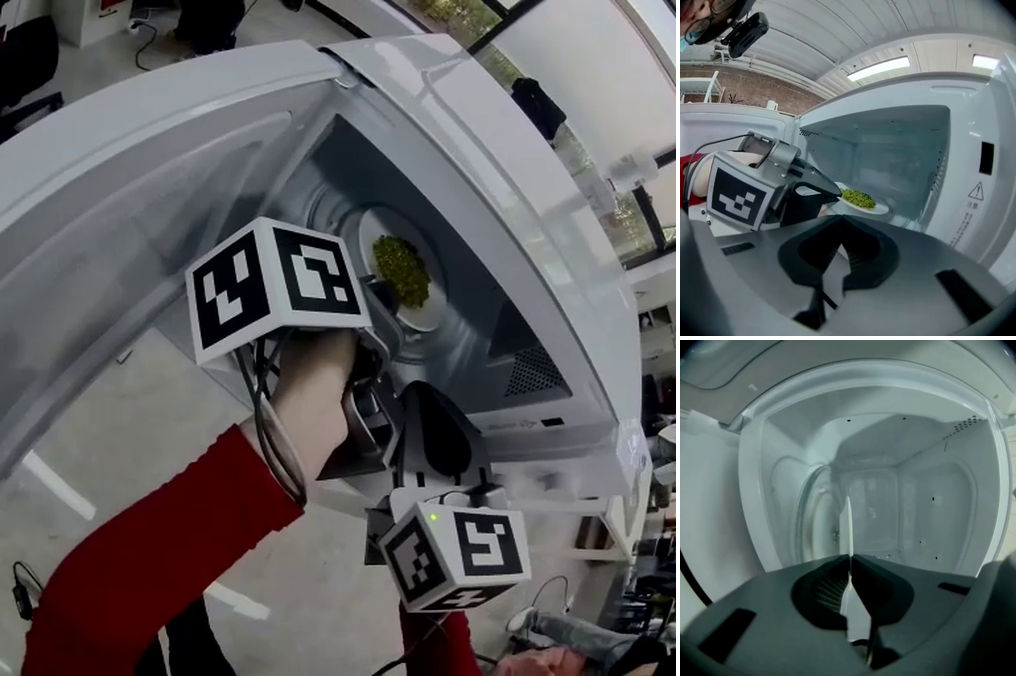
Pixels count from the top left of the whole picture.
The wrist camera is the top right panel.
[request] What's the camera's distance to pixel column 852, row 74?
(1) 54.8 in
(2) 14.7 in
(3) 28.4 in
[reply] 1
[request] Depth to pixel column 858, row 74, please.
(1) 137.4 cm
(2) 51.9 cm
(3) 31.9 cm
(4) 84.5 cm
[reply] 1
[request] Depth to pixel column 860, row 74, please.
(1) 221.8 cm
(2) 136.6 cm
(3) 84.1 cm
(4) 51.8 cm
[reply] 2
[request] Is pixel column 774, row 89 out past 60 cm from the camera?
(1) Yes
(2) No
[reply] 1
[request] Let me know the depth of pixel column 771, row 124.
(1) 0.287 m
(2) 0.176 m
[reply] 2
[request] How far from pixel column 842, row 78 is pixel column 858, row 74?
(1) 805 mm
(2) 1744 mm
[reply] 1
